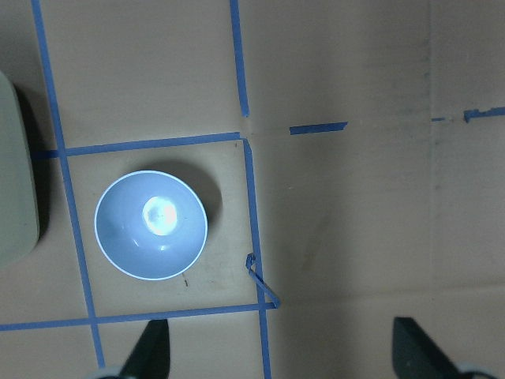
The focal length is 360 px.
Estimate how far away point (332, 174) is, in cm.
48.1
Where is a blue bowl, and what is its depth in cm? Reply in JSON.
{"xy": [159, 214], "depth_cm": 49.0}
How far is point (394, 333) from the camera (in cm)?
14.3
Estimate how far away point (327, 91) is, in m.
0.46
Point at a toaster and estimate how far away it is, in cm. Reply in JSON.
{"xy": [16, 174], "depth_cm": 45.4}
